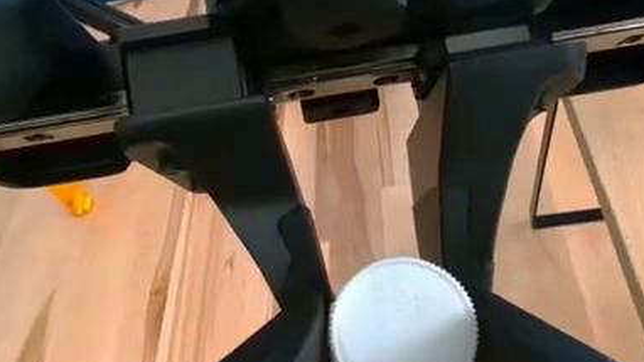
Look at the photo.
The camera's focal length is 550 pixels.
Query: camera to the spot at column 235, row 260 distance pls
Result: 44.2 cm
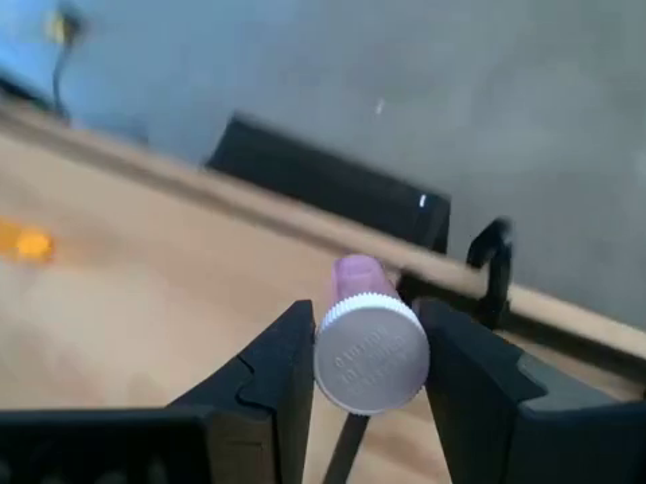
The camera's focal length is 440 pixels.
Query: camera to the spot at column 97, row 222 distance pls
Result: 29.4 cm
